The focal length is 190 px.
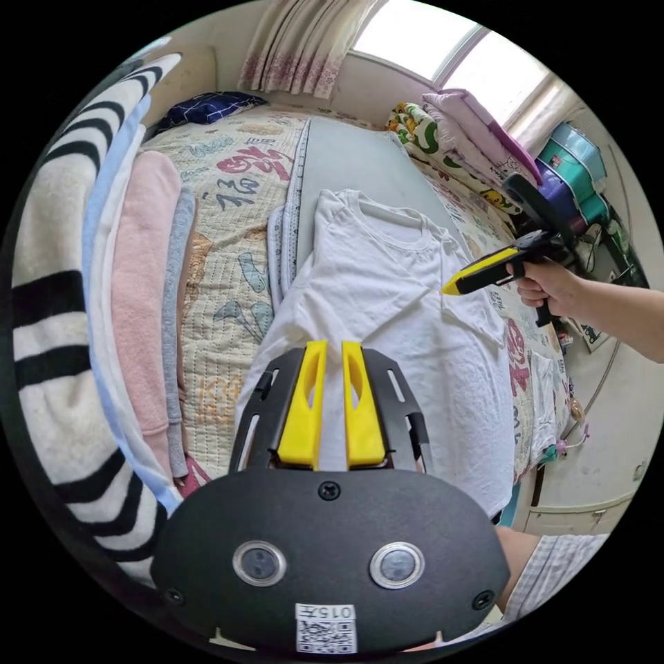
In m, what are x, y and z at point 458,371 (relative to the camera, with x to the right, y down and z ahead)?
(0.205, 0.054, 0.277)

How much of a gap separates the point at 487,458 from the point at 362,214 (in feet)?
1.70

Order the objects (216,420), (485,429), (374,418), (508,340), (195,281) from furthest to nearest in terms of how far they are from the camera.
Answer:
(508,340) → (485,429) → (195,281) → (216,420) → (374,418)

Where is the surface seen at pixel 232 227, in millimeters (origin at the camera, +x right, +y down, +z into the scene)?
(-169, -185, 268)

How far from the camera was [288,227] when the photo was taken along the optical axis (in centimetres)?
28.0

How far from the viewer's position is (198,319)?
210mm

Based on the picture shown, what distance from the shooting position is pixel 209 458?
16.7 centimetres

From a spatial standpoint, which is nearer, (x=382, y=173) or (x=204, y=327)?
(x=204, y=327)

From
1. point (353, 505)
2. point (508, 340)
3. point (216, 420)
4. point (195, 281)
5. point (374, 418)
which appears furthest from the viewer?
point (508, 340)

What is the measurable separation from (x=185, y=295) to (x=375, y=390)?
0.889 ft

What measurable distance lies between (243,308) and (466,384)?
1.191ft

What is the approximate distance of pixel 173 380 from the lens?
0.497 feet

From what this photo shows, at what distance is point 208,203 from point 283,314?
29.5 cm

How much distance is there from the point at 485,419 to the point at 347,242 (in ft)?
1.30

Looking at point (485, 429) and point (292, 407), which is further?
point (485, 429)

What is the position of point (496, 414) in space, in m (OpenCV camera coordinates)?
(0.325, 0.151, 0.284)

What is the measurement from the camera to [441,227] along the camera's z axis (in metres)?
0.43

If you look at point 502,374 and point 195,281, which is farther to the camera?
point 502,374

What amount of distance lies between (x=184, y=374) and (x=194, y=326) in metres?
0.06

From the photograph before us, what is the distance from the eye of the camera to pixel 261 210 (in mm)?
294

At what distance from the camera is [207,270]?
0.23 meters

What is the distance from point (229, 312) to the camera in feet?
0.74

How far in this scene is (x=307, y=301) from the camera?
0.23 metres
